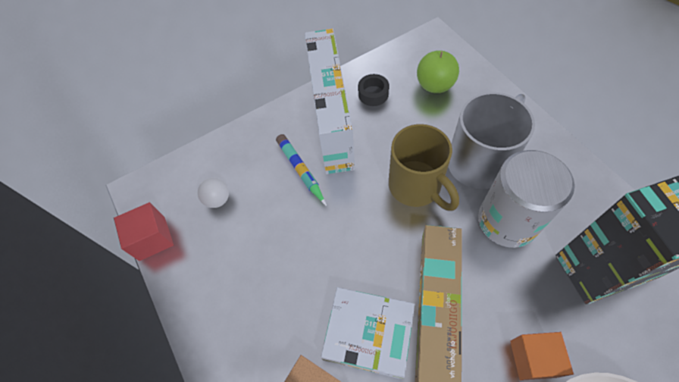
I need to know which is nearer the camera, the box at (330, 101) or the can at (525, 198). the can
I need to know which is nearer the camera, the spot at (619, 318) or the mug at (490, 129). the spot at (619, 318)
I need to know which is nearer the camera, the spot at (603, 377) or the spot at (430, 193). the spot at (603, 377)
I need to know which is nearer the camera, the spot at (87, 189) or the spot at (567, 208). the spot at (567, 208)
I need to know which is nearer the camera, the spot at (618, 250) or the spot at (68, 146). the spot at (618, 250)
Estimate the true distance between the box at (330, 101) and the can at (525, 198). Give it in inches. 9.8 in
